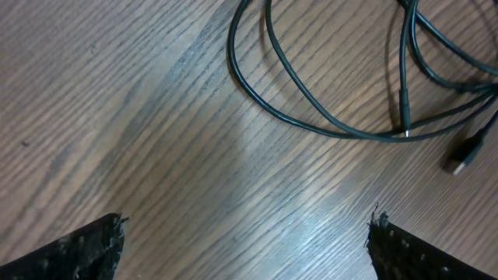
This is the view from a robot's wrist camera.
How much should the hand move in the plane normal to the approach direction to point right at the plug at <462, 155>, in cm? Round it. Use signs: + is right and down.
(19, 4)
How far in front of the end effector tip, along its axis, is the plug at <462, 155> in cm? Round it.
13
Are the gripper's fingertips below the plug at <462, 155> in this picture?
yes
